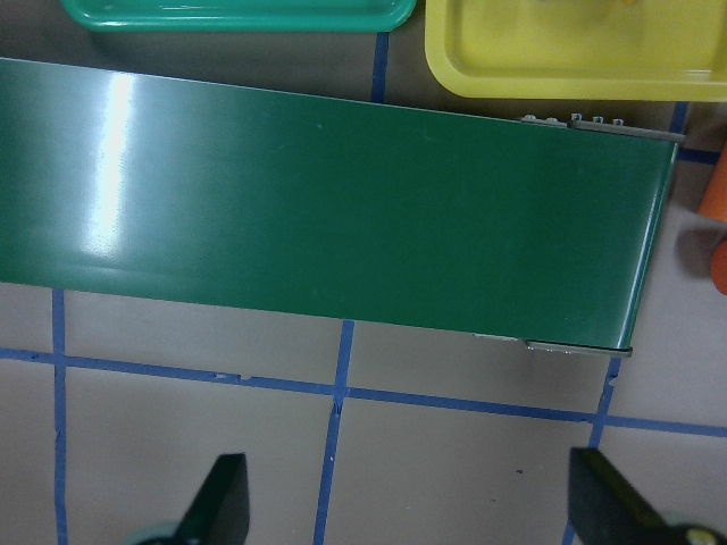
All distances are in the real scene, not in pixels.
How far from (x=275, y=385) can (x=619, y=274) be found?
0.294 meters

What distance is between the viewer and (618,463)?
493mm

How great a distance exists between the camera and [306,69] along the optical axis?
402mm

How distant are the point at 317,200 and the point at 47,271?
0.197 meters

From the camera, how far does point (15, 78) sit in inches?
13.33

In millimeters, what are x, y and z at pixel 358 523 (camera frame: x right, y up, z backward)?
(-7, -241, -507)

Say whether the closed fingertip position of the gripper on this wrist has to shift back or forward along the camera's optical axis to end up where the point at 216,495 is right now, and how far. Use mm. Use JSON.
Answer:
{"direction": "back", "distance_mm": 39}

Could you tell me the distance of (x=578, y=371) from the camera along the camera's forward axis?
1.535 feet

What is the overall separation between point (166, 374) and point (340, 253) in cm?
21.2

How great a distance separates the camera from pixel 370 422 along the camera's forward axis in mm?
479

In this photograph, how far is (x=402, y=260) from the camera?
0.369 m

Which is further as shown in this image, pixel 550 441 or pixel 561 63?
pixel 550 441

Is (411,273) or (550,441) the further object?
(550,441)

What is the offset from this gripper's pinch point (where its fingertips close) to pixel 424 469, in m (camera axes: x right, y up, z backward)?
(0.043, -0.126, -0.332)

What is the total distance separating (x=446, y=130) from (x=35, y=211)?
0.932 feet

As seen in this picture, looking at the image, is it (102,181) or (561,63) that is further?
(561,63)

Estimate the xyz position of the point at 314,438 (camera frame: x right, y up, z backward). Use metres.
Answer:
(-0.047, -0.152, -0.483)

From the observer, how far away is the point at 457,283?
14.71 inches

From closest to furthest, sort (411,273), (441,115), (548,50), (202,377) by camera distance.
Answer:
(441,115), (411,273), (548,50), (202,377)

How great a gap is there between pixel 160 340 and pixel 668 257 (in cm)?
43.8

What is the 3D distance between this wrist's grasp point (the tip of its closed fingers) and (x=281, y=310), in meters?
0.229

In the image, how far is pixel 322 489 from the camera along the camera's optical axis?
497mm

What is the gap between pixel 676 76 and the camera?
389mm

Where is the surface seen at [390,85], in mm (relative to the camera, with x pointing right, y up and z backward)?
(19, 144, -405)

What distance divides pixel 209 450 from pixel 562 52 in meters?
0.449

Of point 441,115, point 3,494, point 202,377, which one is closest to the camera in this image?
point 441,115

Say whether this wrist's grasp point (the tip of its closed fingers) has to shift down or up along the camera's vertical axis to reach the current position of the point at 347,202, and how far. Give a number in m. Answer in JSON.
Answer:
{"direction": "up", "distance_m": 0.105}
